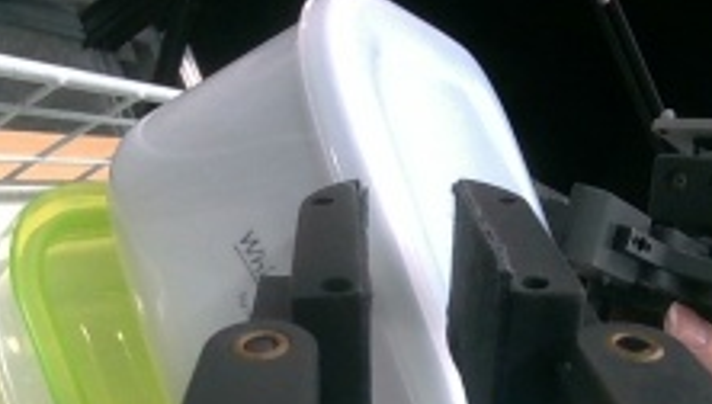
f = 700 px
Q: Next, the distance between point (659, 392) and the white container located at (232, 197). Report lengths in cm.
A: 8.5
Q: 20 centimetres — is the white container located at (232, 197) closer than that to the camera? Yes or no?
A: yes
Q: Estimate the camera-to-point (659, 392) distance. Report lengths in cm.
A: 5.9
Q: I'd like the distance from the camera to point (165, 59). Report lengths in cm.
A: 155.5
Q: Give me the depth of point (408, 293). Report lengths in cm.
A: 10.7
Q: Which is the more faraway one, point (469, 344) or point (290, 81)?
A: point (290, 81)
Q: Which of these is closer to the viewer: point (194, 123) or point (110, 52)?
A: point (194, 123)
